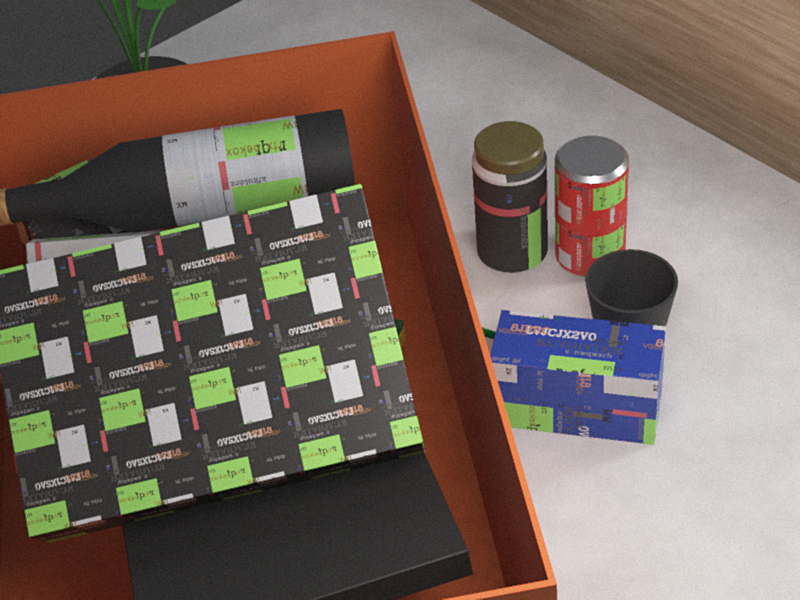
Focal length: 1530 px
Where along the depth axis is the cup at 631,287, counting from the camera, in m? -> 1.35 m from the camera.
From the camera, how far is the jar at 510,196, in m? -> Depth: 1.36 m.
Determine whether the spot at 0,411 is located at a distance greater than 0.8 m from the camera. Answer yes or no. -> yes
Now determine: the spot at 410,273 or the box at 580,375, which is farther from the camera? -> The spot at 410,273 is the farther one.
What's the distance from my viewpoint to the spot at 583,512, in m? -> I'd estimate 1.23 m.
Estimate how far the box at 580,375 lies from the spot at 424,420 in the physical scene. In m, please. -> My estimate is 0.15 m.
How far does the spot at 424,420 lie from the point of view of this shot, in m? -> 1.31 m.
I want to know how far the spot at 522,392 is from the camera. In m, please. -> Depth: 1.26 m.
